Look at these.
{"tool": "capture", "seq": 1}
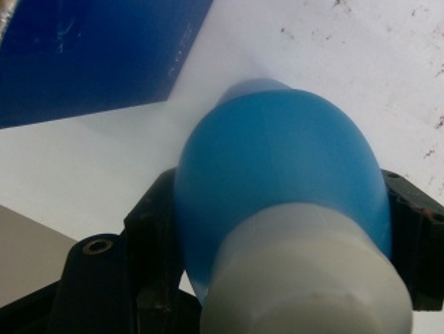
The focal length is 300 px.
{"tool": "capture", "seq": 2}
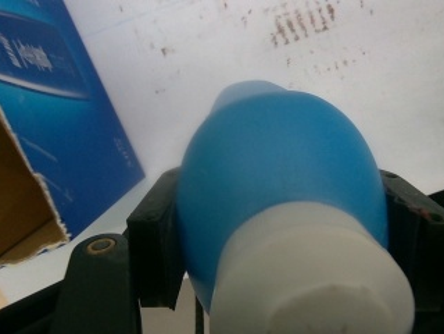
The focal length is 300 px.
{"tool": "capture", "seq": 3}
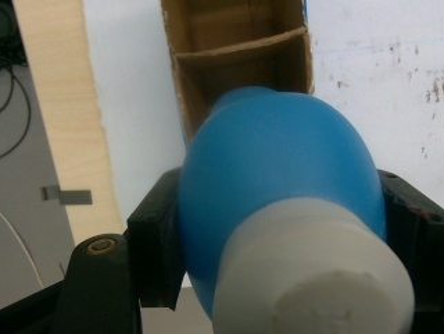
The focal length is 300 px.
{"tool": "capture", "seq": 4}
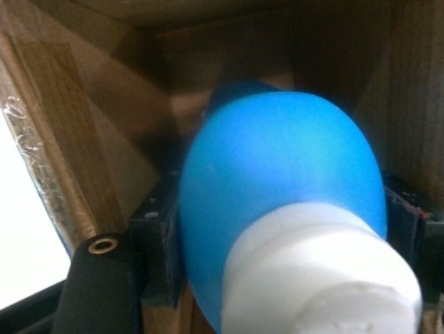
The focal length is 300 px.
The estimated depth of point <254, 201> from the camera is 69 mm.
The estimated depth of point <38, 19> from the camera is 86 mm.
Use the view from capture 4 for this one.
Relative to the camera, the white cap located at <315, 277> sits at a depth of 48 mm.
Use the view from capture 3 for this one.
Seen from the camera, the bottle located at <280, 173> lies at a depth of 70 mm.
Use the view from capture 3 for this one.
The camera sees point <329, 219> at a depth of 56 mm.
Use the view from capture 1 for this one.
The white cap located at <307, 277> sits 49 mm from the camera.
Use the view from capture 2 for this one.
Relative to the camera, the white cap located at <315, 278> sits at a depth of 49 mm.
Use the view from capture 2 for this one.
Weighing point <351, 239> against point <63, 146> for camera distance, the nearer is point <351, 239>.
